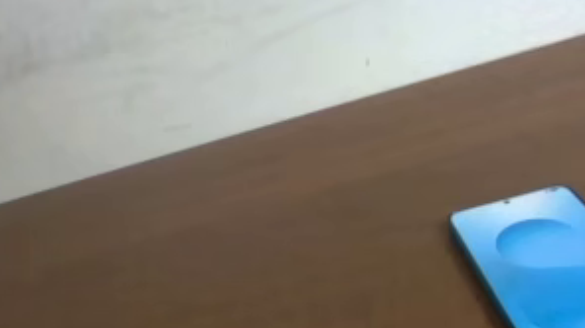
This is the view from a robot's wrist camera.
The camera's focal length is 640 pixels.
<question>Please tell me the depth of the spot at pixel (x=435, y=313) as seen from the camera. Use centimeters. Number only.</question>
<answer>35.1</answer>
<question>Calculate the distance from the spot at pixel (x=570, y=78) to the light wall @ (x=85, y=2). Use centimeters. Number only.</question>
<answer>41.8</answer>
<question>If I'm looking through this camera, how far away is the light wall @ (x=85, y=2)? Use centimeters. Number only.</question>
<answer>56.5</answer>
